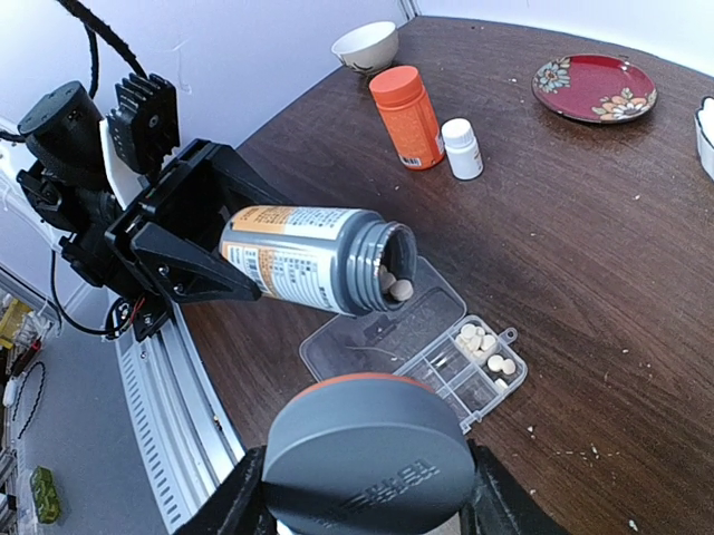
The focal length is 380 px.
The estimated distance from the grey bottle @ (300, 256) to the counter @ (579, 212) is 0.26m.
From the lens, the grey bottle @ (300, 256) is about 0.17m away.
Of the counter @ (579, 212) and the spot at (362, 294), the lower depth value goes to the spot at (362, 294).
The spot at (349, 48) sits 0.60m from the camera.
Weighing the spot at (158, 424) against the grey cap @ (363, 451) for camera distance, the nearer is the grey cap @ (363, 451).
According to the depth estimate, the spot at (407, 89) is 0.33m from the camera.
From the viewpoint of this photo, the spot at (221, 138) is 0.67m away.
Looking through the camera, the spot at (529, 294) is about 0.28m away.
